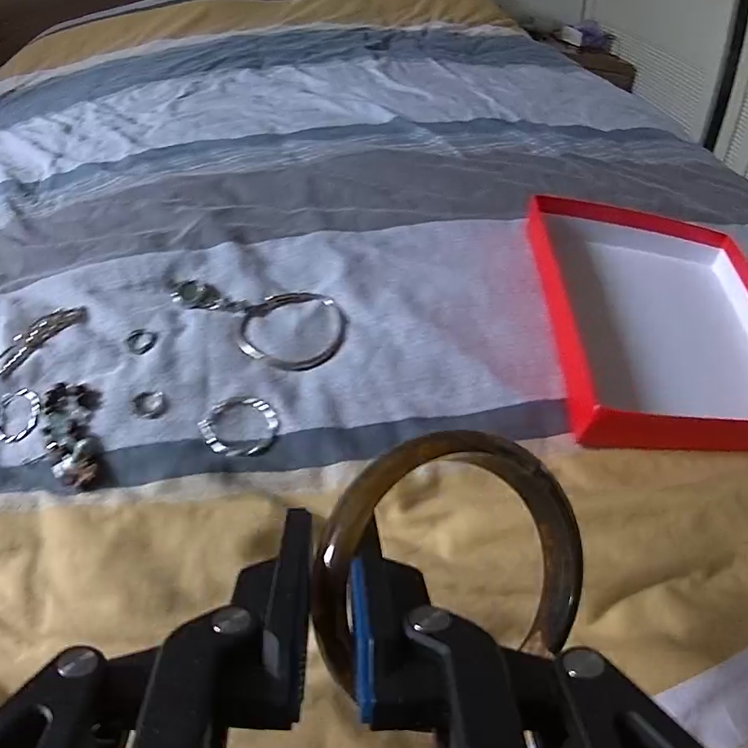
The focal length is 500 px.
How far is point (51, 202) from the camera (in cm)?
47.4
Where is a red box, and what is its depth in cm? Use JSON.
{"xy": [675, 352], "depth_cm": 30.4}
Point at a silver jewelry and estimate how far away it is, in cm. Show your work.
Location: (263, 407)
Edges: (205, 442), (275, 412)
Apparent size = √((275 - 205)² + (442 - 412)²) = 76 px
True size ≈ 4.3 cm
Depth = focal length · true size / apparent size = 500 · 4.3 / 76 = 28.3 cm
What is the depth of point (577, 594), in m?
0.11
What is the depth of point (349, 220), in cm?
40.2
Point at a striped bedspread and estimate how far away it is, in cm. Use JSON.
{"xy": [353, 138], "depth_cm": 52.1}
